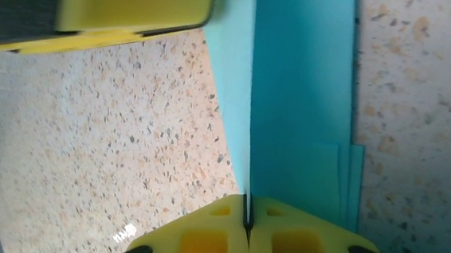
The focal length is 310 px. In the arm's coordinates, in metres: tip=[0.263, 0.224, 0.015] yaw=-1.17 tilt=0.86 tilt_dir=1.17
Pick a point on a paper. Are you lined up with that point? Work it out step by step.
Paper: pixel (307, 62)
Spot straight below the gripper: (267, 207)
Error right in the picture ≈ 0.018 m
Error up in the picture ≈ 0.045 m
Picture right, in the arm's axes = (cos(yaw), sin(yaw)) = (cos(-1.17), sin(-1.17)) = (0.390, -0.921)
Picture up, in the arm's axes = (-sin(yaw), cos(yaw)) = (0.921, 0.390)
Move = error right × picture right + error up × picture up = 0.018 × (0.390, -0.921) + 0.045 × (0.921, 0.390) = (0.048, 0.001) m
Goal = tip + move = (0.263, 0.224) + (0.048, 0.001) = (0.311, 0.225) m
Length of the move = √(0.048² + 0.001²) = 0.048 m
Lined up (within 0.02 m)? 0.048 ≥ 0.02, so no
